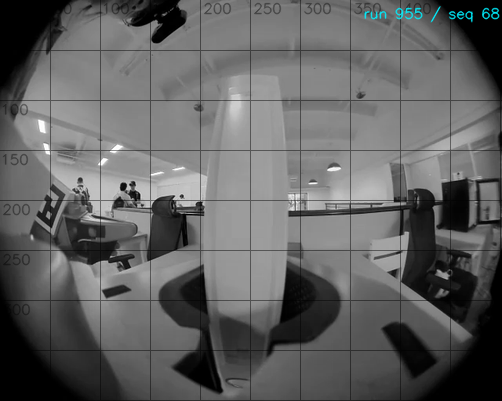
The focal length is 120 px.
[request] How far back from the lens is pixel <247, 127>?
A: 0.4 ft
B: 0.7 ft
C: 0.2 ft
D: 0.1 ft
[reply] C
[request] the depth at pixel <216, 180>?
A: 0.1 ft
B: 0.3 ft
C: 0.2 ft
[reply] C
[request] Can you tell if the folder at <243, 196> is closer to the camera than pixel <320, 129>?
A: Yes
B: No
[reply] A
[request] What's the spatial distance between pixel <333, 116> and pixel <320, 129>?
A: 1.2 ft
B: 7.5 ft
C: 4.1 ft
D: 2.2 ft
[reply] D
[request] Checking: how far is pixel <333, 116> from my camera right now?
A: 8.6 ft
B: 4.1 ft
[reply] A
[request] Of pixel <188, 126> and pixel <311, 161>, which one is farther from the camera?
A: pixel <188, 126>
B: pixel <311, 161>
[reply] B
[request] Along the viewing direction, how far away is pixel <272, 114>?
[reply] 0.2 ft
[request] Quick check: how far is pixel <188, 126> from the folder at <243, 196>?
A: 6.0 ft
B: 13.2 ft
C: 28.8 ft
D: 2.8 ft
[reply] B
